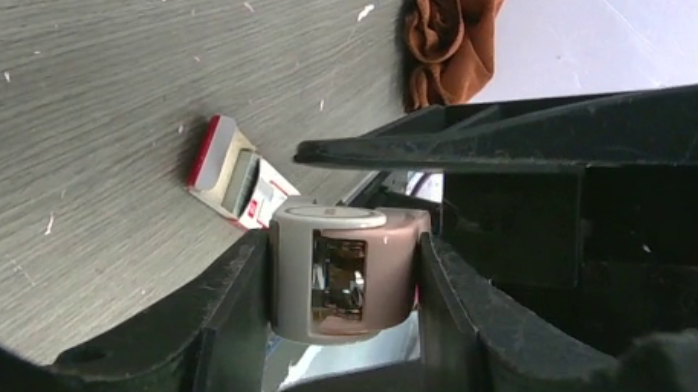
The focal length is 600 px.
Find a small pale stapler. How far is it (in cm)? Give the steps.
Location: (341, 316)
Edges: (338, 343), (351, 208)
Span in pixels = √((351 - 338)² + (343 - 208)²) = 136 px
Physical span ≈ 2.9 cm
Distance from the camera = focal length · physical span / span in pixels = 600 · 2.9 / 136 = 12.8 cm
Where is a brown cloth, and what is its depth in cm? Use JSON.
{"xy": [455, 3], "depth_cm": 57.1}
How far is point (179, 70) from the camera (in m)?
0.267
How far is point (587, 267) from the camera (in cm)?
18.1
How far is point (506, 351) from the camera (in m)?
0.074
